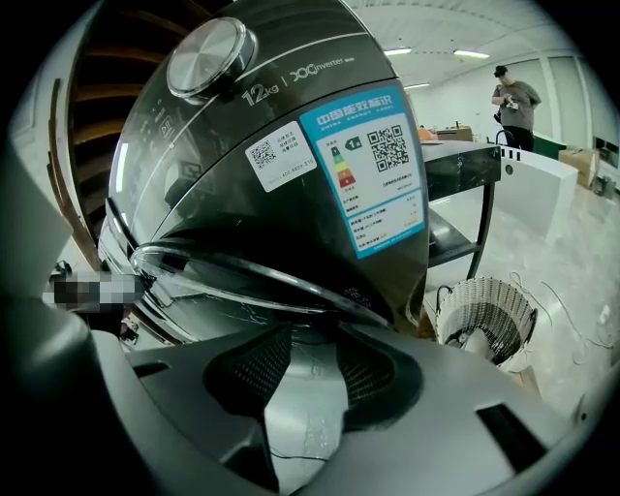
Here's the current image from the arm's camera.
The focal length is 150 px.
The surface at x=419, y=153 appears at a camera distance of 85 mm.
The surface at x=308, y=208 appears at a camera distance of 111 mm.
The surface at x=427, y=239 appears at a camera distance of 125 mm.
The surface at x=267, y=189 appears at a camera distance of 105 mm.
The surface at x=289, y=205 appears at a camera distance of 111 mm.
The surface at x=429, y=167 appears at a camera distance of 416 mm.
